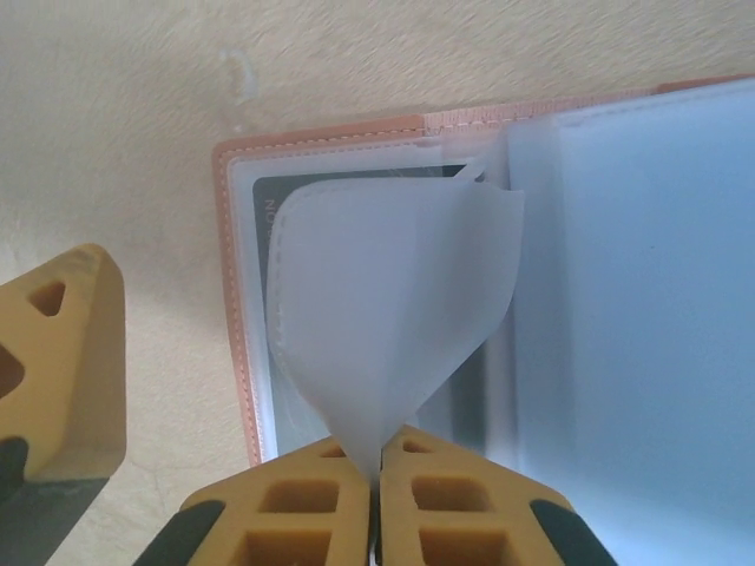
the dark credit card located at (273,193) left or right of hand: left
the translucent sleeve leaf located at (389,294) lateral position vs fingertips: 2 millimetres to the right
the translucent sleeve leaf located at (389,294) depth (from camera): 76 millimetres
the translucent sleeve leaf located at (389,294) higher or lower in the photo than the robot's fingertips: higher
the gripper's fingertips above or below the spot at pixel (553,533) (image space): above
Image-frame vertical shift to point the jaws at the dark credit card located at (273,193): up
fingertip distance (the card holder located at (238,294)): 63 millimetres
